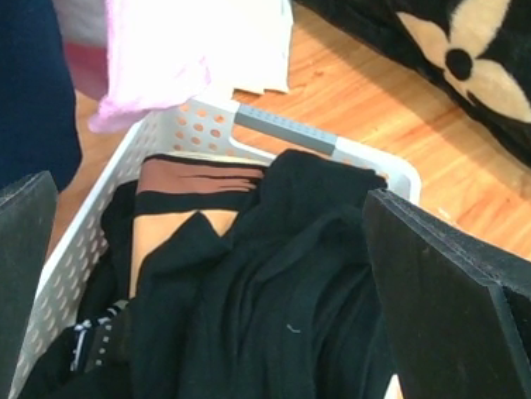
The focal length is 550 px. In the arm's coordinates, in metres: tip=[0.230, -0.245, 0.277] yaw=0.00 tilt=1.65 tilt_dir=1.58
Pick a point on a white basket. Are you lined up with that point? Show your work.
White basket: at (200, 126)
Spot straight below the gripper: (171, 388)
Error right in the picture ≈ 0.010 m
Error up in the picture ≈ 0.222 m
Picture right, in the arm's axes = (cos(yaw), sin(yaw)) = (cos(0.00), sin(0.00)) = (1.000, 0.000)
Picture up, in the arm's axes = (-sin(yaw), cos(yaw)) = (0.000, 1.000)
Move = error right × picture right + error up × picture up = 0.010 × (1.000, 0.000) + 0.222 × (0.000, 1.000) = (0.010, 0.222) m
New position = tip + move = (0.230, -0.245) + (0.010, 0.222) = (0.240, -0.023) m
Distance to move = √(0.010² + 0.222²) = 0.222 m
Lined up (within 0.02 m)? 0.222 ≥ 0.02, so no
